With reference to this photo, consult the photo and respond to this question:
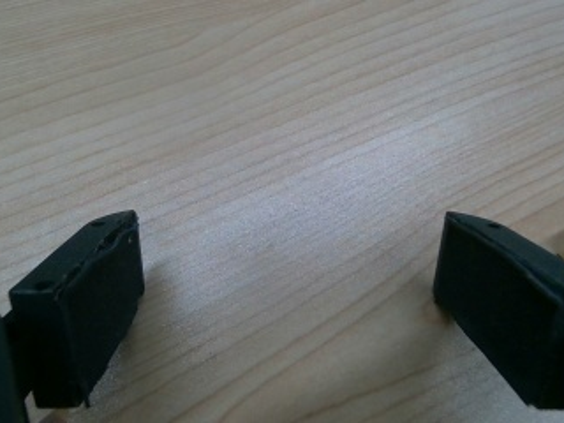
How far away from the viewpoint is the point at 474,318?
0.082 metres

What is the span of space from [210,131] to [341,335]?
0.077 m

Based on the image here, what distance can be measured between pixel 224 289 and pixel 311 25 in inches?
4.53

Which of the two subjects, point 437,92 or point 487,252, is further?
point 437,92

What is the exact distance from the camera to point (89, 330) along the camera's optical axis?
0.065m

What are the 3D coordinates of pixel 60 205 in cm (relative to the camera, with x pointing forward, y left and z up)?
(11.1, 6.7, 0.2)

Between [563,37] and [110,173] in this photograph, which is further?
[563,37]

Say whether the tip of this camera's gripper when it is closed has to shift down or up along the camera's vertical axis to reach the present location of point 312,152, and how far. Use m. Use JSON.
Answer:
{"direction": "up", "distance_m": 0.027}

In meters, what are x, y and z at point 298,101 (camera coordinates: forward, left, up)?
(0.137, -0.006, 0.039)

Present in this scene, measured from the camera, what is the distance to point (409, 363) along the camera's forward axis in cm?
9.8

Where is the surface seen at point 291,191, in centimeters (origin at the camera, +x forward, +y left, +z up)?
(11.9, -0.3, 0.6)

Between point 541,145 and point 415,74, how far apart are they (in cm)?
4.9

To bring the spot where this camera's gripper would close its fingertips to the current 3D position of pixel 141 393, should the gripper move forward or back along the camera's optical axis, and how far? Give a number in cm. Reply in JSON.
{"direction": "back", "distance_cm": 2.5}

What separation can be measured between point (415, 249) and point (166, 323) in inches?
2.84

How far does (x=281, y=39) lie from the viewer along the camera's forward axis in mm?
152

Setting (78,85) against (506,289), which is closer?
(506,289)

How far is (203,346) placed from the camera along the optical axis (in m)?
0.096

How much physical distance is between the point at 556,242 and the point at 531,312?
62 millimetres

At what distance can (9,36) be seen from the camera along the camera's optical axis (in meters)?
0.145

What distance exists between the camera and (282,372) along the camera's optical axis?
0.309 feet

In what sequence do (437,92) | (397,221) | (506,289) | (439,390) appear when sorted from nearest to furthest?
(506,289), (439,390), (397,221), (437,92)

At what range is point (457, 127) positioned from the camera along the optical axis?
0.136 metres

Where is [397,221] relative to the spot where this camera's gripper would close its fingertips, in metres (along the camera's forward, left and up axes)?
(0.003, -0.034, 0.005)

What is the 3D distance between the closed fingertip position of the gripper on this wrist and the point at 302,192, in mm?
15

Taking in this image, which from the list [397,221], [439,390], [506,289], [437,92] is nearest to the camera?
[506,289]

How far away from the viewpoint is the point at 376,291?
0.348 feet
